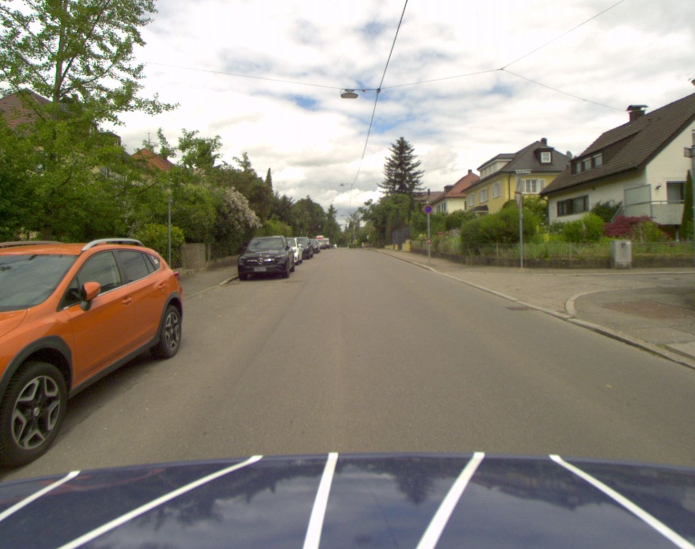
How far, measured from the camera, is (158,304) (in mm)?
5427

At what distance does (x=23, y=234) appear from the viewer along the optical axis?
7.51 m

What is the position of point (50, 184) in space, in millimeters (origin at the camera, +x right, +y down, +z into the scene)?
(-5498, -1667, 7694)

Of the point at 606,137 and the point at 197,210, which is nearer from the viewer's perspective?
the point at 197,210

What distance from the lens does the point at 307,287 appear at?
14.2m

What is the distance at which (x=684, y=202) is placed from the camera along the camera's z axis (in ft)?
76.4

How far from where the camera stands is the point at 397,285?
50.2 ft

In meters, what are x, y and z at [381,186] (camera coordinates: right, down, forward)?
(6.01, -16.04, 76.80)

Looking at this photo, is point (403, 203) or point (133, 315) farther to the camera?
point (403, 203)

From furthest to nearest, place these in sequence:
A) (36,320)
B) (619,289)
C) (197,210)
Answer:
(197,210) → (619,289) → (36,320)

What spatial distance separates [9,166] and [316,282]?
966 cm

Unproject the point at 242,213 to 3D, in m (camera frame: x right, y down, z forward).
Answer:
(-5.26, -3.09, 21.18)

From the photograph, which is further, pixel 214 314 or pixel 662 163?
pixel 662 163

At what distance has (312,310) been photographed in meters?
9.89

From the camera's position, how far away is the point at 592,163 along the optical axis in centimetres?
2944

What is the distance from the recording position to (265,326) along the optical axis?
833cm

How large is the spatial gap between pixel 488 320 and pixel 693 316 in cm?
347

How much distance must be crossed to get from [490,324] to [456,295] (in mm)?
4251

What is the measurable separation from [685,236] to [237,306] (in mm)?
20861

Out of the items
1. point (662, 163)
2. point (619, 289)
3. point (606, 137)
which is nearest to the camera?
point (619, 289)

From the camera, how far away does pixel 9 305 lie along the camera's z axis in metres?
4.64

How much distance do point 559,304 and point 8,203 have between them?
11.7 m

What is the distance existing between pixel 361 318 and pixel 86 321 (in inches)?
236
